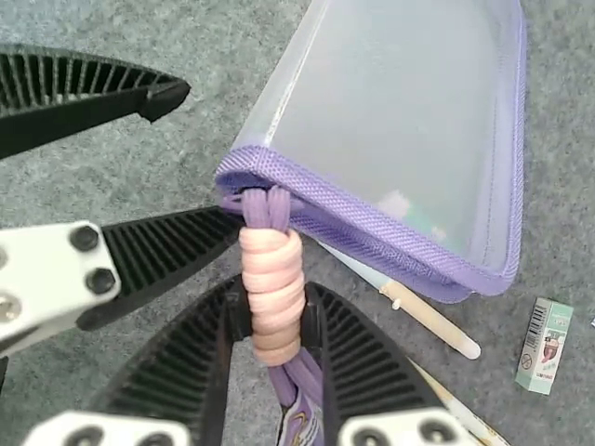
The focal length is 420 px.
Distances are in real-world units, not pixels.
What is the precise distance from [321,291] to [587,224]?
10.00 inches

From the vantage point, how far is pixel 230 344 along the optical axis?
0.11 meters

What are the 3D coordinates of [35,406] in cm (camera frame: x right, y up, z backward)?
(-16.3, -11.8, -26.7)

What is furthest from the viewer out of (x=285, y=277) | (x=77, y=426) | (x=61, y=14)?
(x=61, y=14)

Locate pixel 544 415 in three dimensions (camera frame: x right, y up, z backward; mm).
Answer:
(176, -137, -294)

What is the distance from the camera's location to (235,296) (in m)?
0.12

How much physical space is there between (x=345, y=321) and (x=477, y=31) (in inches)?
9.45

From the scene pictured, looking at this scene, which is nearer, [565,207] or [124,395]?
[124,395]

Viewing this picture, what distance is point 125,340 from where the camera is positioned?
0.27 m

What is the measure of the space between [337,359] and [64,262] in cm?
7.7

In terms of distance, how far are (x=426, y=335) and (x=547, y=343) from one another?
8.0 centimetres

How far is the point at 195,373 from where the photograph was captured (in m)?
0.09

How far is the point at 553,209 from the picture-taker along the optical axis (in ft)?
0.95

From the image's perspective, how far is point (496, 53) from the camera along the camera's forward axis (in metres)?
0.27

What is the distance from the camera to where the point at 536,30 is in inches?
11.13

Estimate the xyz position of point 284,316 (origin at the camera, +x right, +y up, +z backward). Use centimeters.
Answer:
(-0.3, -2.9, -12.4)

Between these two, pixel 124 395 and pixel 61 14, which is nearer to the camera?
pixel 124 395

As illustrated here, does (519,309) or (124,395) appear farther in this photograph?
(519,309)

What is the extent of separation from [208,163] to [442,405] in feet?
0.71

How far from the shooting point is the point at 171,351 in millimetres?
97

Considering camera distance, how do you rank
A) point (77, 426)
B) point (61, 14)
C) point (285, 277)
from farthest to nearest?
1. point (61, 14)
2. point (285, 277)
3. point (77, 426)

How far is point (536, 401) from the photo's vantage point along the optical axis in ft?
0.96

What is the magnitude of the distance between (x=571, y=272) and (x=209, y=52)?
0.28 metres
